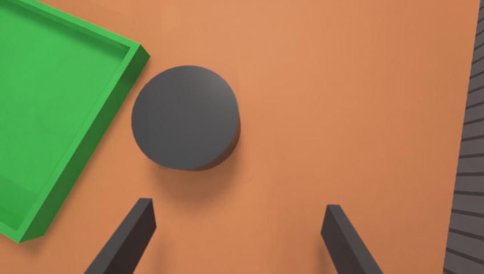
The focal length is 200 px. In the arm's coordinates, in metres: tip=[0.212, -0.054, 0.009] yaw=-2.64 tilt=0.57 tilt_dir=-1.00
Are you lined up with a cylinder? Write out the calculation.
Cylinder: at (186, 119)
Going straight down, the gripper lands at: (240, 209)
Offset right in the image ≈ -0.028 m
Offset up in the image ≈ 0.047 m
Image right, in the arm's axes = (cos(yaw), sin(yaw)) = (cos(-2.64), sin(-2.64)) = (-0.877, -0.481)
Image up, in the arm's axes = (-sin(yaw), cos(yaw)) = (0.481, -0.877)
Move = offset right * image right + offset up * image up = -0.028 * (-0.877, -0.481) + 0.047 * (0.481, -0.877) = (0.047, -0.028) m
Target = tip + move = (0.212, -0.054) + (0.047, -0.028) = (0.259, -0.082) m
Distance to move = sqrt(0.047^2 + (-0.028)^2) = 0.055 m
Lined up (within 0.02 m)? 0.055 >= 0.02, so no
